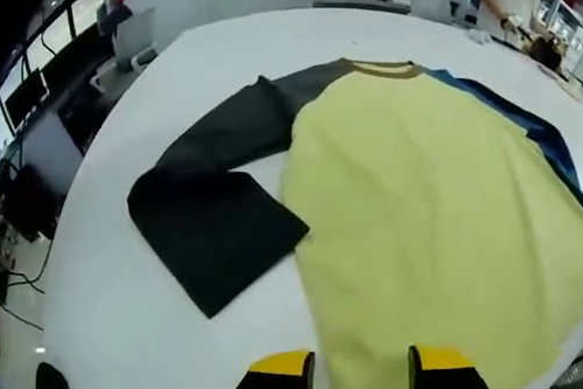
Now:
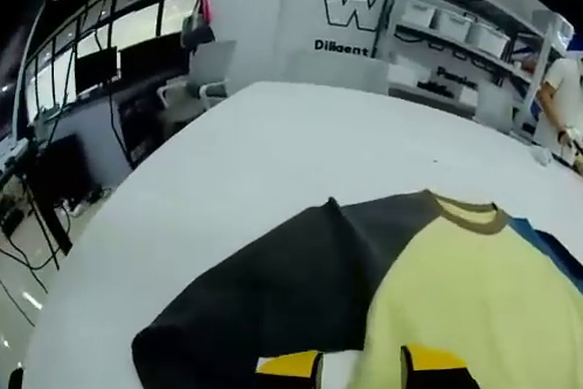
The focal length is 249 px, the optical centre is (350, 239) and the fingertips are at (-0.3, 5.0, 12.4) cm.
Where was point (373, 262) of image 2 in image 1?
[295, 102]
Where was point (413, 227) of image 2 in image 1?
[329, 79]
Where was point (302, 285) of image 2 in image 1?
[243, 126]
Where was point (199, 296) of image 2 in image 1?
[170, 153]
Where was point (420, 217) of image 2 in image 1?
[335, 74]
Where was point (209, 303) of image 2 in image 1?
[177, 154]
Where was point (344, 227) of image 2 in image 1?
[272, 90]
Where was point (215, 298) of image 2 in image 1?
[180, 151]
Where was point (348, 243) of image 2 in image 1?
[276, 97]
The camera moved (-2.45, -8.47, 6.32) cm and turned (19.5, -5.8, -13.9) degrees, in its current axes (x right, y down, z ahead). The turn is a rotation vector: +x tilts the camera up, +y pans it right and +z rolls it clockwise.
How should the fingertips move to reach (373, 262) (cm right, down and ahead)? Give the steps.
Match in image 1: (295, 102)
Lens distortion: too large to triangulate
Estimated depth ≈ 20.4 cm
Right of the camera = (x - centre x) × depth / focal length = (373 - 350) × 20.4 / 249 = 1.9 cm
Down from the camera = (y - centre y) × depth / focal length = (262 - 239) × 20.4 / 249 = 1.9 cm
Offset = (right, down, depth) - fingertips = (1.9, 1.9, 20.4) - (-0.3, 5.0, 12.4) = (2.2, -3.1, 8.0) cm
Between the fingers? no
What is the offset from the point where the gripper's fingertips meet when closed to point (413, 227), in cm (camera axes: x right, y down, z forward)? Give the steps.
Match in image 1: (329, 79)
Lens distortion: too large to triangulate
Estimated depth ≈ 25.0 cm
Right of the camera = (x - centre x) × depth / focal length = (413 - 350) × 25.0 / 249 = 6.3 cm
Down from the camera = (y - centre y) × depth / focal length = (227 - 239) × 25.0 / 249 = -1.2 cm
Offset = (right, down, depth) - fingertips = (6.3, -1.2, 25.0) - (-0.3, 5.0, 12.4) = (6.6, -6.2, 12.6) cm
Between the fingers? no
